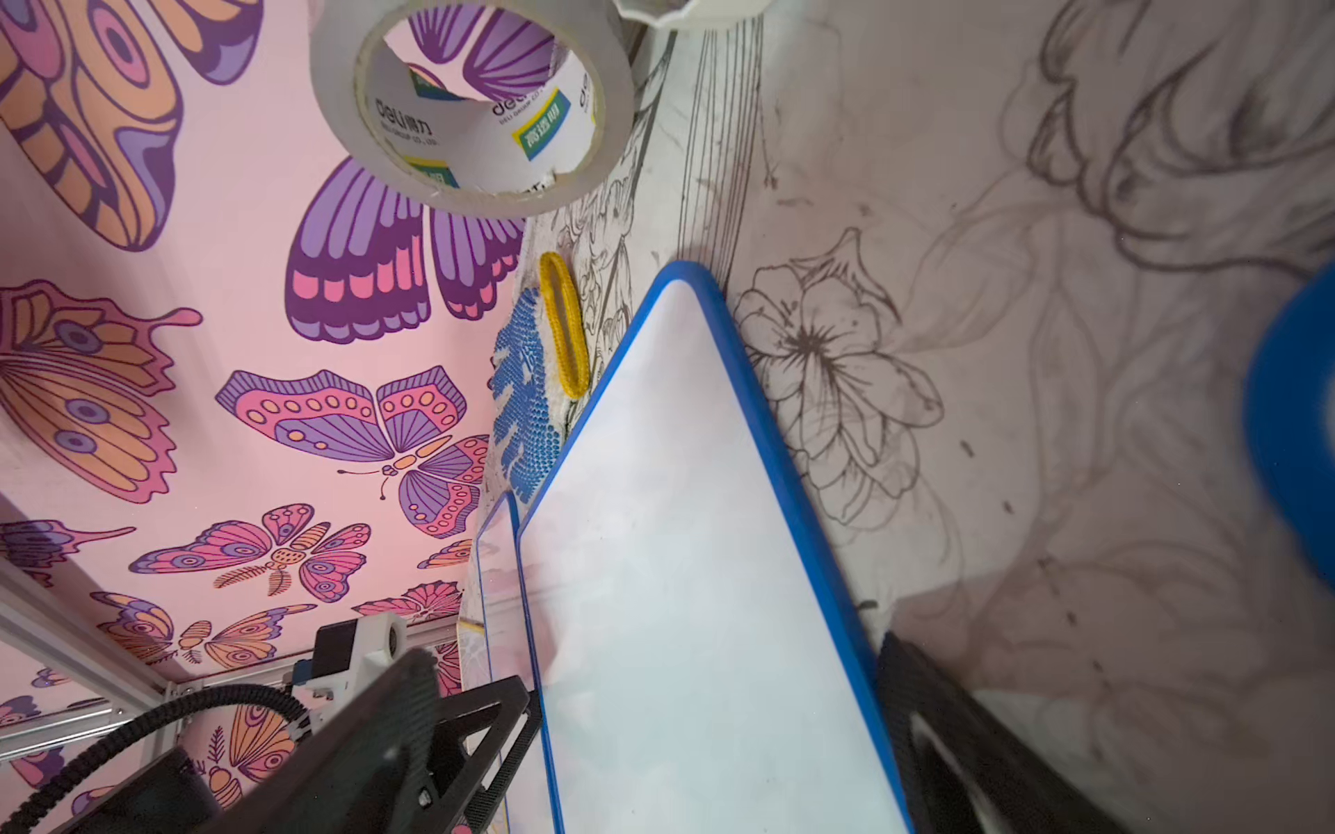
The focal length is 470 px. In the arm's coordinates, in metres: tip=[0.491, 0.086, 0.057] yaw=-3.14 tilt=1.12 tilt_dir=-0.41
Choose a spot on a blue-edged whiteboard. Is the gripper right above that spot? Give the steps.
Blue-edged whiteboard: pixel (669, 598)
Going straight down, the gripper lands at: (809, 625)
Gap right in the picture ≈ -0.067 m
Gap up in the picture ≈ -0.022 m, ignoring height (the point only appears above the landing spot because of the viewpoint)
Picture right, in the arm's axes = (cos(yaw), sin(yaw)) = (cos(-3.14), sin(-3.14)) = (-1.000, -0.002)
Picture up, in the arm's axes = (-sin(yaw), cos(yaw)) = (0.002, -1.000)
Move = gap right × picture right + gap up × picture up = -0.067 × (-1.000, -0.002) + (-0.022) × (0.002, -1.000) = (0.067, 0.022) m
Goal = tip + move = (0.491, 0.086) + (0.067, 0.022) = (0.558, 0.108) m
Length of the move = √(0.067² + 0.022²) = 0.071 m
Lined up (within 0.02 m)? 0.071 ≥ 0.02, so no
